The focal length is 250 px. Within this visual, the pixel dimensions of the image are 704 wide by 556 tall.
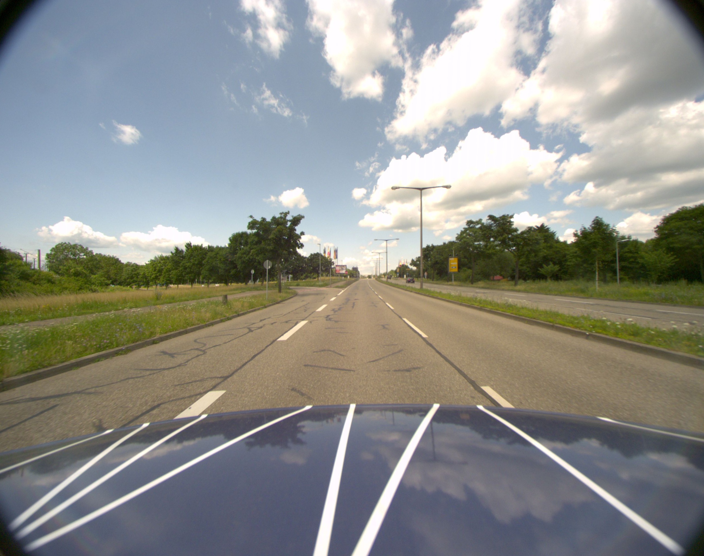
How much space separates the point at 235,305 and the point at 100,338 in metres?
7.12

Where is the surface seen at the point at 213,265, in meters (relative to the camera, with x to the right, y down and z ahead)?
(-32.79, -3.45, 57.73)

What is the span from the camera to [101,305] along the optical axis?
1331cm

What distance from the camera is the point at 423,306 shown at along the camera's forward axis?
13.6 m

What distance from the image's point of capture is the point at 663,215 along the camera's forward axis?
102ft

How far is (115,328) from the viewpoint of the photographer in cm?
681

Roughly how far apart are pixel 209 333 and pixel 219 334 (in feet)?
1.65

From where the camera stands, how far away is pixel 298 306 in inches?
629

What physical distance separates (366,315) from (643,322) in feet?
33.2

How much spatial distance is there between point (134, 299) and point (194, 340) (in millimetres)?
11893

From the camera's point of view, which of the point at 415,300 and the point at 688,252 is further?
the point at 688,252

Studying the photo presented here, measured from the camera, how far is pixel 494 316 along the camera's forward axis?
942cm

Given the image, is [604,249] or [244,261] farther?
[244,261]

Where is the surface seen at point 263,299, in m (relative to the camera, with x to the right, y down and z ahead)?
(-6.29, 1.32, 17.35)

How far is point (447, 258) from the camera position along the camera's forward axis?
52.0m

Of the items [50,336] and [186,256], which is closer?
[50,336]

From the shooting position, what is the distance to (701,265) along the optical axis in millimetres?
28617

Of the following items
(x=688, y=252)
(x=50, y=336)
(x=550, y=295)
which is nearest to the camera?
(x=50, y=336)

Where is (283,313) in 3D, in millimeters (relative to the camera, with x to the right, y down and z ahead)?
(-3595, 1678, 12711)

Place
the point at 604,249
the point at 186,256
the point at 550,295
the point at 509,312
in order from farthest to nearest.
the point at 186,256
the point at 550,295
the point at 604,249
the point at 509,312

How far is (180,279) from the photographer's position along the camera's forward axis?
2972 inches

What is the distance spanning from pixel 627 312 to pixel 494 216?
20332 millimetres

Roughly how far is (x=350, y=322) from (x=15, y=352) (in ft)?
26.1
